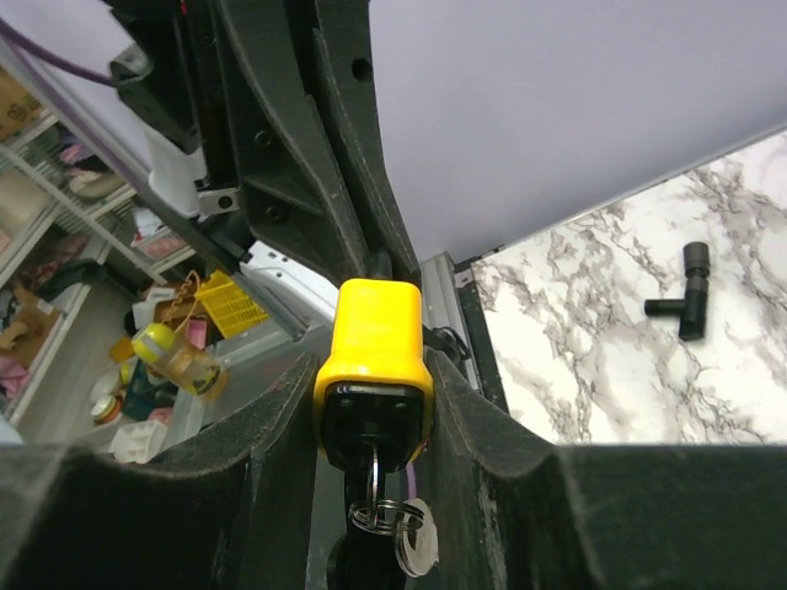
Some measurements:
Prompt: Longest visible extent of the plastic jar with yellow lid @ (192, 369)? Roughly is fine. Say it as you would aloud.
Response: Eighteen centimetres

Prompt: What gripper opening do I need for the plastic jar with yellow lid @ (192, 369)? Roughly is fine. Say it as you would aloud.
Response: Seven centimetres

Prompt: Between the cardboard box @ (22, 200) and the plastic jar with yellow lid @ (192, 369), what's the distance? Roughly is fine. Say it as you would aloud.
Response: One hundred ninety-seven centimetres

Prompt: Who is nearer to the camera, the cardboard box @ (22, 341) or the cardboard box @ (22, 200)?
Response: The cardboard box @ (22, 341)

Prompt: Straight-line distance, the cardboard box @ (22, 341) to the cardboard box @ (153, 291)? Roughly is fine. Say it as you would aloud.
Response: Fifty-eight centimetres

